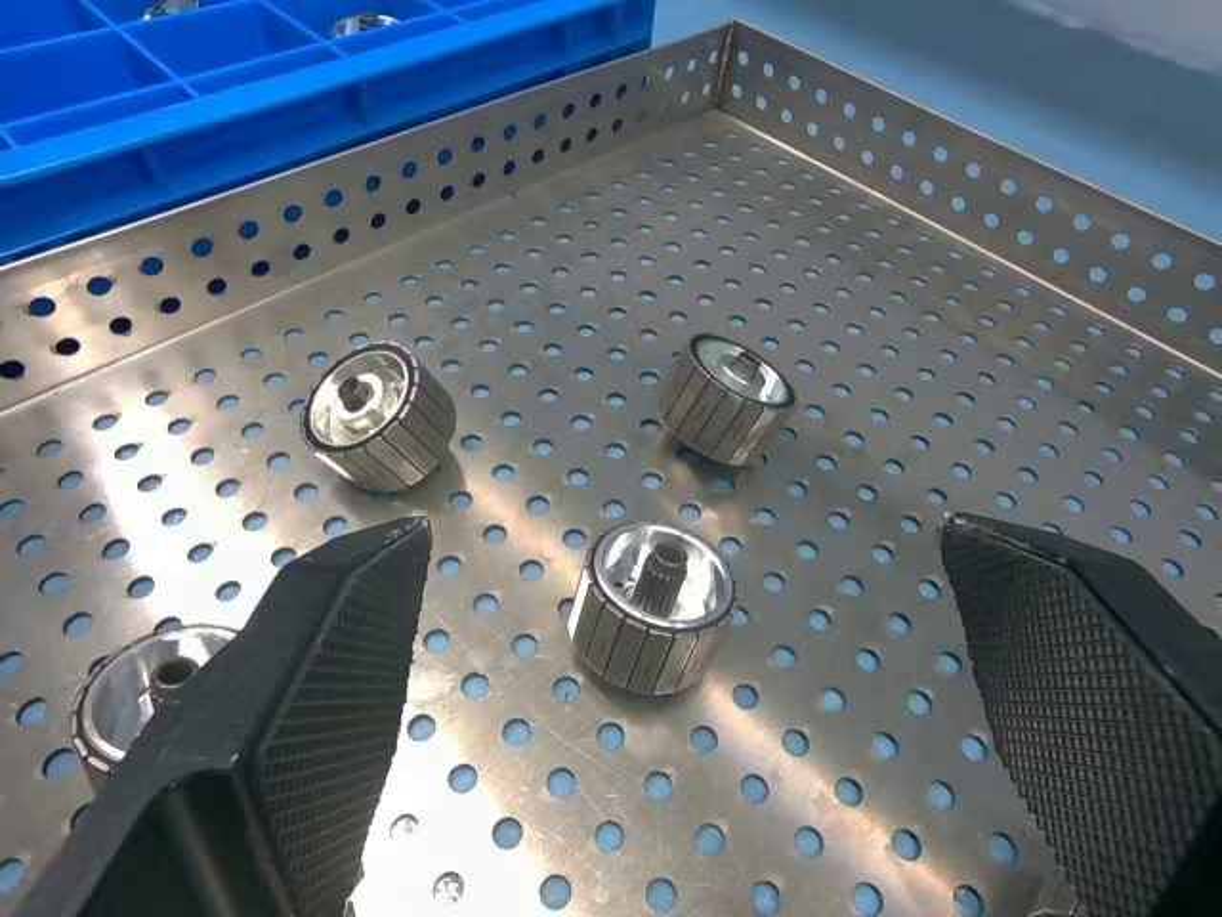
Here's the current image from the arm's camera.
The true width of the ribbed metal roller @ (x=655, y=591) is 34 millimetres.
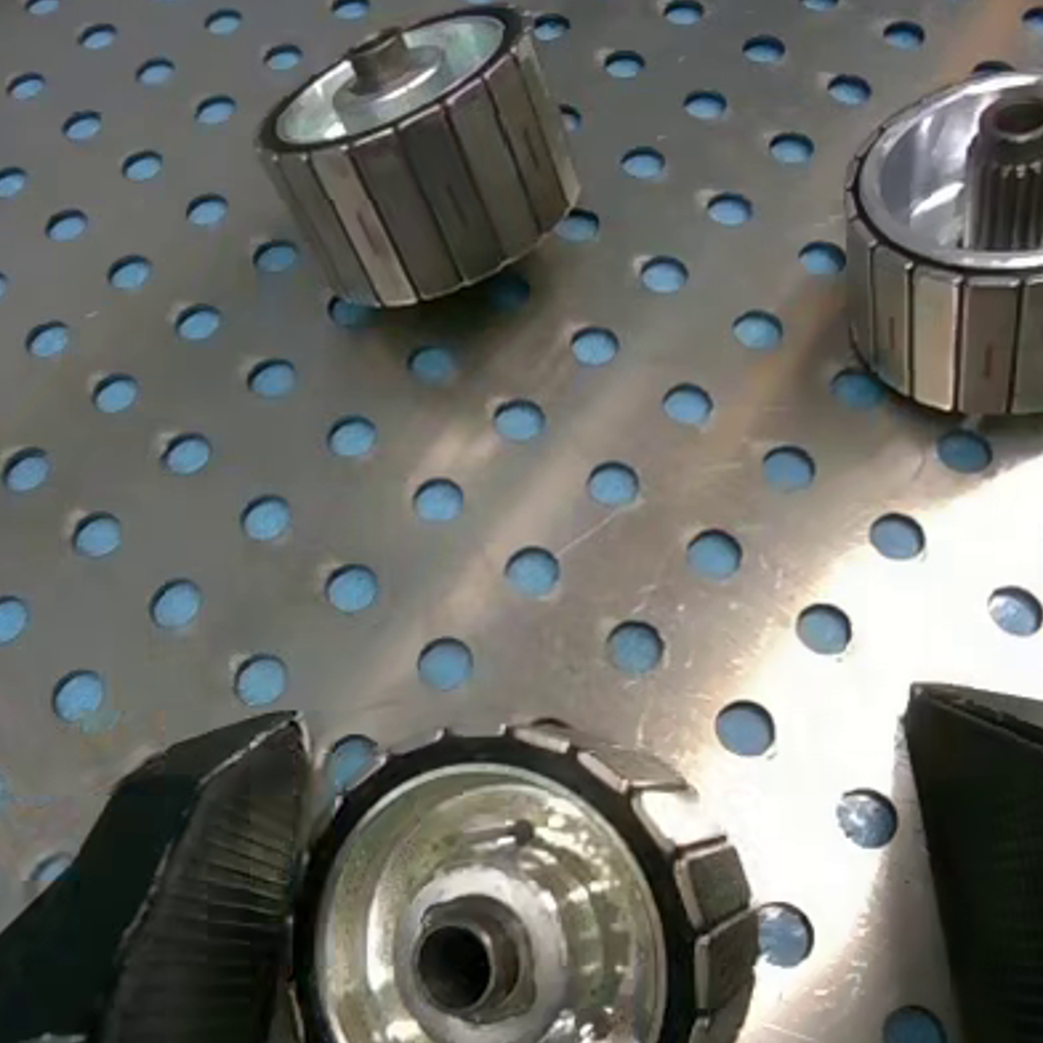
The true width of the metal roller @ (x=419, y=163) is 34 millimetres.
